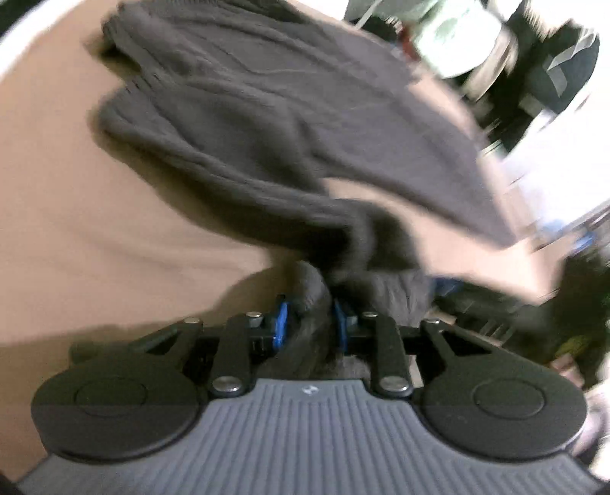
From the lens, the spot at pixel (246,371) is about 6.7 cm away.
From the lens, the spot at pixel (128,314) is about 13.5 cm away.
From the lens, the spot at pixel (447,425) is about 4.7 cm away.
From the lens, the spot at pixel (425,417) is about 5.0 cm away.
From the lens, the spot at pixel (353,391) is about 6.1 cm away.
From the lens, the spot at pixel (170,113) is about 18.0 cm away.
